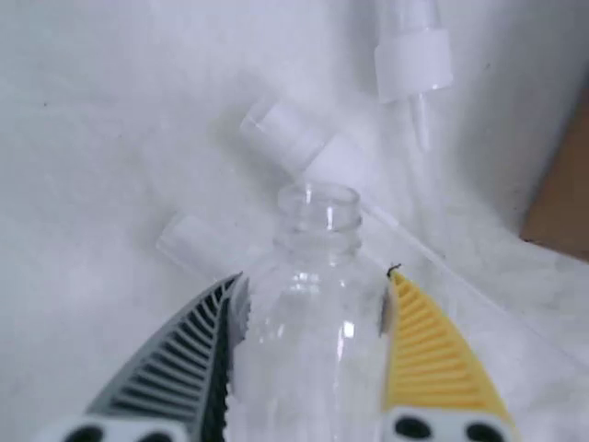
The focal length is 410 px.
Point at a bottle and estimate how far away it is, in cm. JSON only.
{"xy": [309, 358], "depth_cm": 12.8}
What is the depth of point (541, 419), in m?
0.16
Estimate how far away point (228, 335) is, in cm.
12.8
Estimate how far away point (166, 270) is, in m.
0.15
